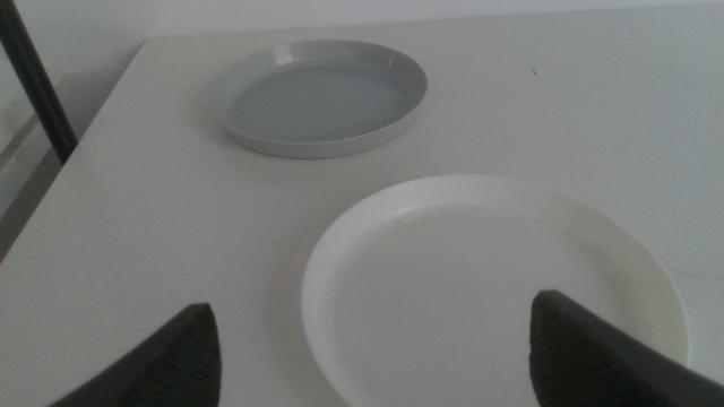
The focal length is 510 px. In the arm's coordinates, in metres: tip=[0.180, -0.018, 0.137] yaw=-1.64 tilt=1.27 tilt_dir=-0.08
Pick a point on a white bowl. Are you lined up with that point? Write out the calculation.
White bowl: pixel (487, 287)
Where the gripper would land if lowered straight down: below the image
Error right in the image ≈ 0.070 m
Error up in the image ≈ 0.127 m
Image right, in the arm's axes = (cos(yaw), sin(yaw)) = (cos(-1.64), sin(-1.64)) = (-0.069, -0.998)
Image up, in the arm's axes = (-sin(yaw), cos(yaw)) = (0.998, -0.069)
Move = error right × image right + error up × image up = 0.070 × (-0.069, -0.998) + 0.127 × (0.998, -0.069) = (0.122, -0.079) m
Goal = tip + move = (0.180, -0.018) + (0.122, -0.079) = (0.302, -0.097) m
Length of the move = √(0.122² + (-0.079)²) = 0.145 m
Lined up (within 0.02 m)? 0.145 ≥ 0.02, so no
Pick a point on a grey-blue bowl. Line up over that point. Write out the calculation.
Grey-blue bowl: pixel (322, 95)
Where the gripper would land if lowered straight down: below the image
Error right in the image ≈ -0.036 m
Error up in the image ≈ 0.372 m
Image right, in the arm's axes = (cos(yaw), sin(yaw)) = (cos(-1.64), sin(-1.64)) = (-0.069, -0.998)
Image up, in the arm's axes = (-sin(yaw), cos(yaw)) = (0.998, -0.069)
Move = error right × image right + error up × image up = -0.036 × (-0.069, -0.998) + 0.372 × (0.998, -0.069) = (0.374, 0.010) m
Goal = tip + move = (0.180, -0.018) + (0.374, 0.010) = (0.554, -0.008) m
Length of the move = √(0.374² + 0.010²) = 0.374 m
Lined up before moving (within 0.02 m)? 0.374 ≥ 0.02, so no
